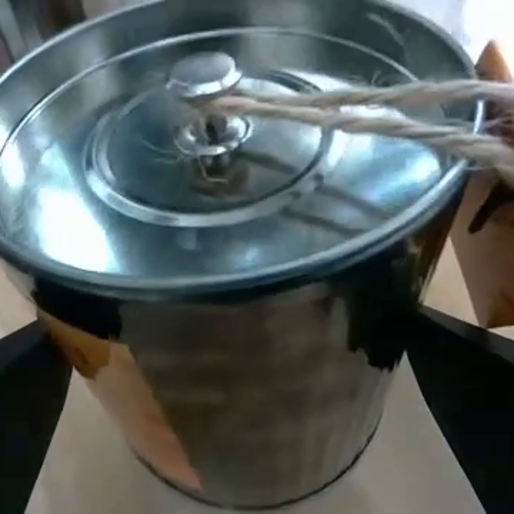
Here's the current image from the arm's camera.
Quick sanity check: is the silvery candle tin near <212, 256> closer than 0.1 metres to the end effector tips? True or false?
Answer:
true
